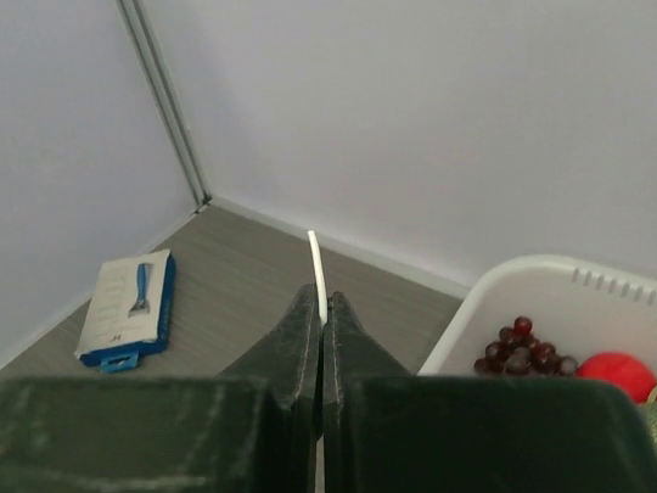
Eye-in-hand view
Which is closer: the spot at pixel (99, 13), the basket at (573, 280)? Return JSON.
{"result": "basket at (573, 280)"}

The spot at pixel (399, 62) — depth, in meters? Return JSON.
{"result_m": 0.545}

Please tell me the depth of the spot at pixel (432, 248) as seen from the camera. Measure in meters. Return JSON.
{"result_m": 0.706}

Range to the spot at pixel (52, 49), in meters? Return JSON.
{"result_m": 0.680}

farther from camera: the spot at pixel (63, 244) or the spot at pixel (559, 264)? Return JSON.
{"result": "spot at pixel (63, 244)"}

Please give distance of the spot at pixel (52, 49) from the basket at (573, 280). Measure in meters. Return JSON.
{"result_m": 0.753}

